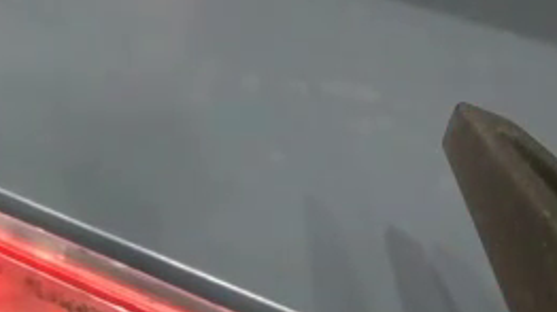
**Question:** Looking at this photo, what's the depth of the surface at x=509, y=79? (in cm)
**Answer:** 23.0 cm.

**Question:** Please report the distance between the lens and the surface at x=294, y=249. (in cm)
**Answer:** 18.2 cm.

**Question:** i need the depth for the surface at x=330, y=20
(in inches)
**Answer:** 9.3 in.

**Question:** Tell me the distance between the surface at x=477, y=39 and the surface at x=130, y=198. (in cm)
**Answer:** 12.5 cm.

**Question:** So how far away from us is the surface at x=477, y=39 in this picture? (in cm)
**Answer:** 23.9 cm.

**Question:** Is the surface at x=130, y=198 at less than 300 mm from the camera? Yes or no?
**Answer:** Yes.

